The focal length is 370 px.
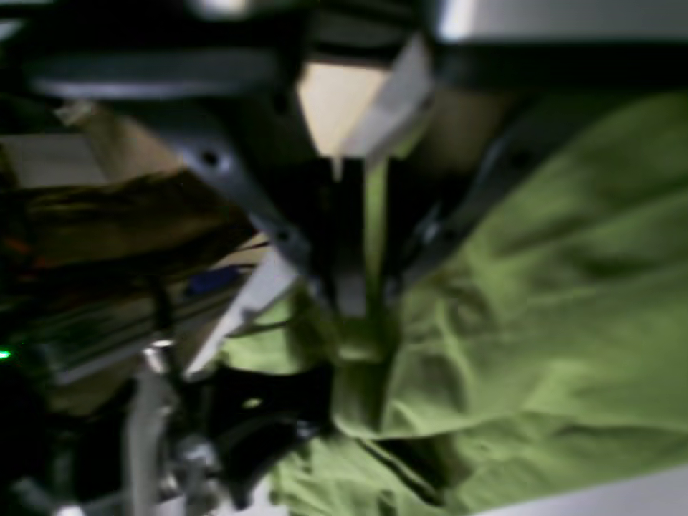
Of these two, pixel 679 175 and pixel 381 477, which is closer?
pixel 679 175

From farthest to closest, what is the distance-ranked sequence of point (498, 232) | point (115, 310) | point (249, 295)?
point (115, 310) → point (249, 295) → point (498, 232)

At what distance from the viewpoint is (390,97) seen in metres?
0.181

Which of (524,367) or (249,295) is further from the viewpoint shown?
(249,295)

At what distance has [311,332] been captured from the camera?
0.279 meters

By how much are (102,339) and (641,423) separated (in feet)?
2.886

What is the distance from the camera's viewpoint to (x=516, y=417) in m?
0.173

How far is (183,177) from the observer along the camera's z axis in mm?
949

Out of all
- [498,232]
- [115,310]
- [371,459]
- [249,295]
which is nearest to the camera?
[498,232]

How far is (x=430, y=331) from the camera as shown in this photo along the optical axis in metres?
0.183

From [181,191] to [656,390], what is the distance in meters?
0.977

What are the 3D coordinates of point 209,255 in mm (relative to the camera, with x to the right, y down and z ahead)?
(-350, -5, 987)

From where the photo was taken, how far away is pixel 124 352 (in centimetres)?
81.7

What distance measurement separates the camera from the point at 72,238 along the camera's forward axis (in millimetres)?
794

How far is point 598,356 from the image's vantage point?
13.5cm

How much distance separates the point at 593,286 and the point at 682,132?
0.056 meters

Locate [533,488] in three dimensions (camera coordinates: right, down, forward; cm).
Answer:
(9.1, 11.1, 18.1)

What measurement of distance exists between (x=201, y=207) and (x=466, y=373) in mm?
922

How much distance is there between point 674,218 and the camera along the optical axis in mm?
120

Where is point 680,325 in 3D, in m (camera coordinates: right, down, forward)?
(0.110, 0.022, 0.120)

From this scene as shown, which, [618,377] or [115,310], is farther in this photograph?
[115,310]

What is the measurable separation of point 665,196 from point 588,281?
0.119ft

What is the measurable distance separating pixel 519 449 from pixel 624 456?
0.043 meters
